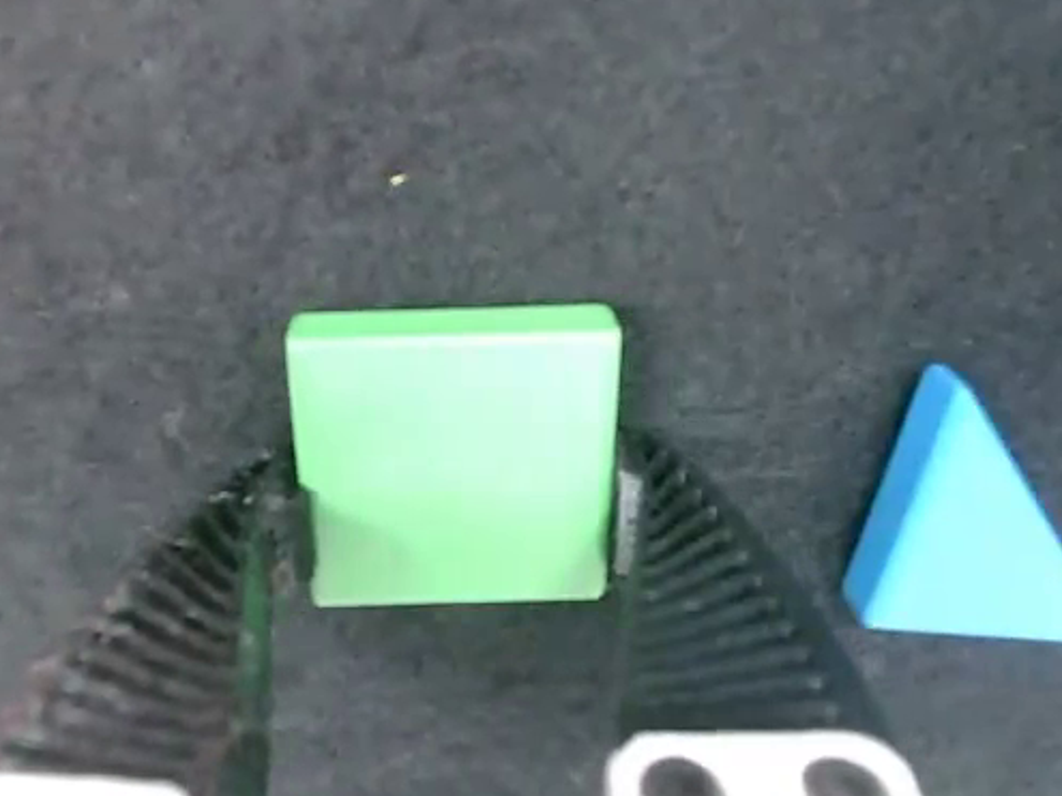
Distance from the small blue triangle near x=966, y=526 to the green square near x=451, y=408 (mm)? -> My estimate is 68 mm.
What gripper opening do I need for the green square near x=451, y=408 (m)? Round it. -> Probably around 0.04 m.
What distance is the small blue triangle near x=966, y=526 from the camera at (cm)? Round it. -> Roughly 12 cm from the viewpoint.
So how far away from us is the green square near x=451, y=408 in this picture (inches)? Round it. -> I'd say 4 in.
